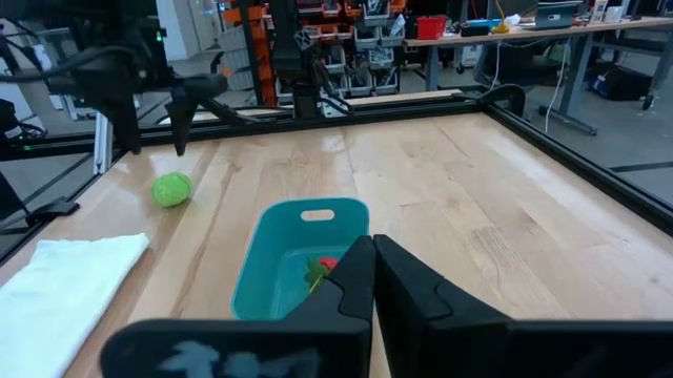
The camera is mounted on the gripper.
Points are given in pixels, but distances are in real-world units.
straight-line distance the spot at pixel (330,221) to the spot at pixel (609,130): 326.7 centimetres
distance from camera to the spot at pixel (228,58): 253.7 centimetres
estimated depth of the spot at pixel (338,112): 70.9 centimetres
